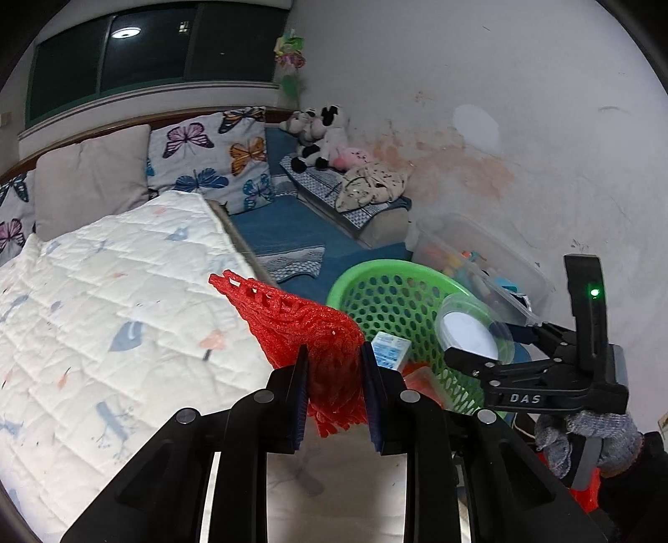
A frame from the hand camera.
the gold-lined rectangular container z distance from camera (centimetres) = not in this picture
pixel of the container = x=467, y=334
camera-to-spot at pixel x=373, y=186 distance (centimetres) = 89.7
